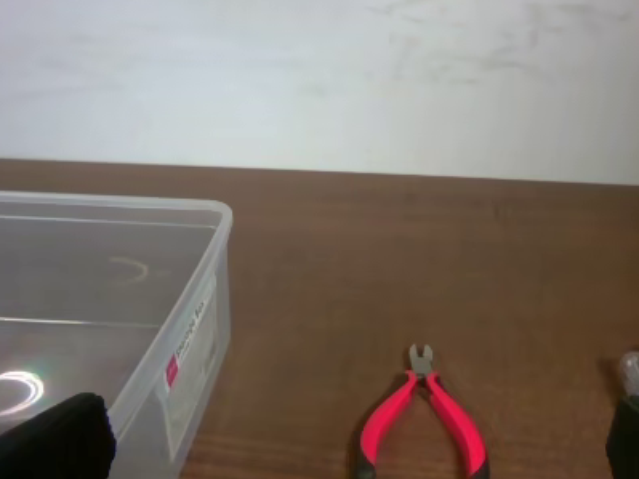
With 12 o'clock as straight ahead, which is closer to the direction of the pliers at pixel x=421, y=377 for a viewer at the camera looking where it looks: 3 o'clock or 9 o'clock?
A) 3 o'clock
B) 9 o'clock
A
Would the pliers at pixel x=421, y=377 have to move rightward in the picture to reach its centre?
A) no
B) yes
A
